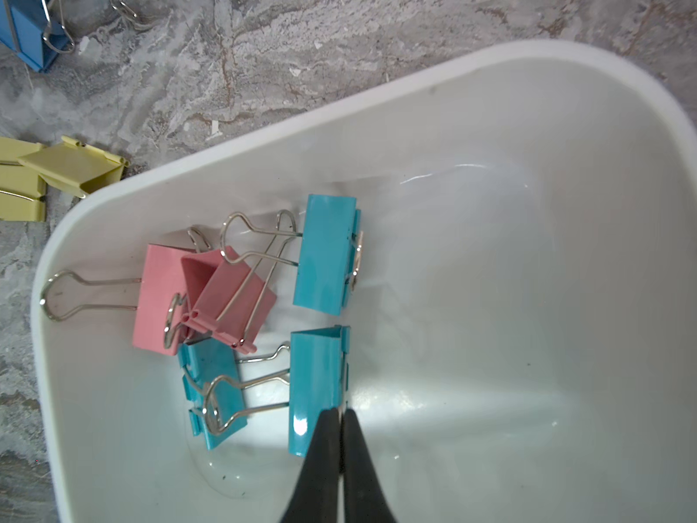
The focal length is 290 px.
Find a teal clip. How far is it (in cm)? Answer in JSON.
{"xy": [316, 390], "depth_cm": 13.3}
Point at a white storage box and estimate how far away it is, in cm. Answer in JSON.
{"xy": [391, 93], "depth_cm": 10.1}
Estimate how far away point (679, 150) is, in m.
0.087
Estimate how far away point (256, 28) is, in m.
0.184
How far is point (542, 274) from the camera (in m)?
0.149
